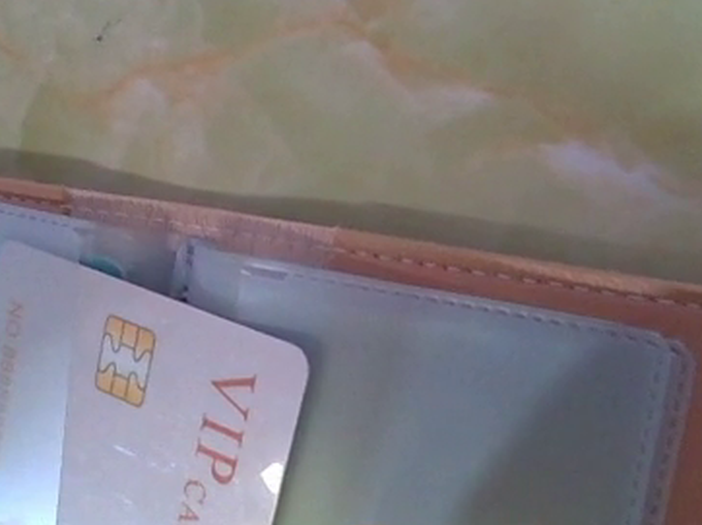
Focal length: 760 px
How far is the white credit card seen at (148, 425) beyond the point at (644, 132) as seen from the camera in metres? Round it.
0.02 metres
How far back from the lens is the point at (206, 411) in metres? Round it.
0.11 metres
So how far away from us is the point at (650, 463) in this picture in metres? Round it.
0.09 metres
Depth reading at the point at (448, 88) in metres? Round it.
0.10 metres
For this image, is the point at (414, 307) less than 0.04 metres away from the camera? Answer yes or no.
no
camera to the point at (394, 47) distance pls
(in metres) Round it.
0.10 metres
